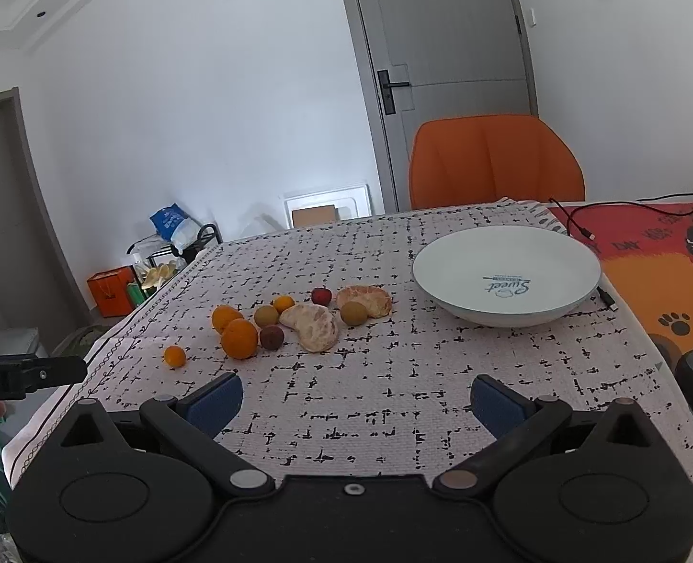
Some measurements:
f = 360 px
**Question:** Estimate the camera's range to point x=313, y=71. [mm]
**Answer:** 1627 millimeters.

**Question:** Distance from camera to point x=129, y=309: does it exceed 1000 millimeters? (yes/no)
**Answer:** Yes.

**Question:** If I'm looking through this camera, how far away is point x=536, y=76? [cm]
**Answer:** 141.9 centimeters.

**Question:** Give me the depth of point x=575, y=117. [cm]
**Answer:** 115.8 centimeters.

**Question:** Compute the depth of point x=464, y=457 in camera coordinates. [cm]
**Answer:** 20.7 centimeters.

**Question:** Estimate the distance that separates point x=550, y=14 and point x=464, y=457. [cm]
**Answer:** 170.3 centimeters.

